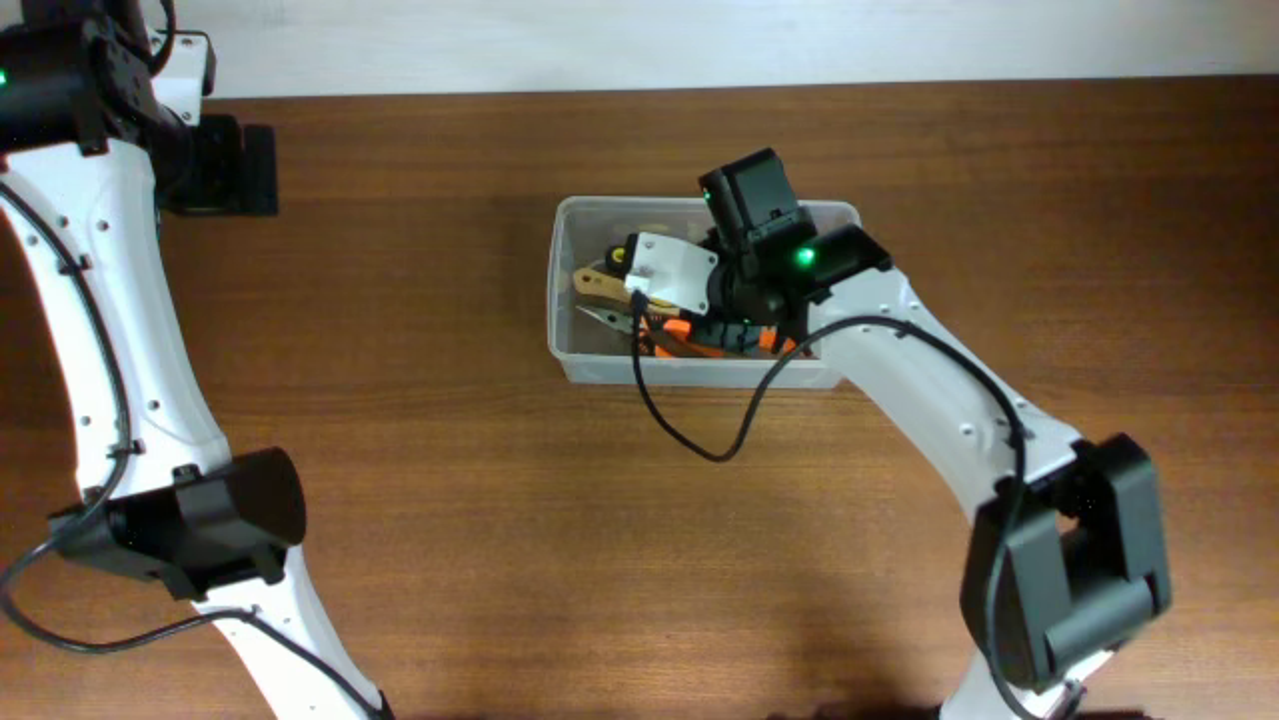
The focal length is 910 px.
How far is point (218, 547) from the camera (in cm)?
53.0
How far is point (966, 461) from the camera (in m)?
0.488
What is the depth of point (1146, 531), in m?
0.463
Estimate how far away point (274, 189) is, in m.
0.659
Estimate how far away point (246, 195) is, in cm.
65.6
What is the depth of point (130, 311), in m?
0.461
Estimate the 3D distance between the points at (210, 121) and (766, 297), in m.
0.403
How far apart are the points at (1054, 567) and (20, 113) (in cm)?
55.5
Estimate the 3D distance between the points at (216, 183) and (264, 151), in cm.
4.5
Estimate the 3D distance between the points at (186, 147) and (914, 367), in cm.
48.1
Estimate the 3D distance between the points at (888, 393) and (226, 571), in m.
0.420
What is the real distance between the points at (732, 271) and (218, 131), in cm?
38.7
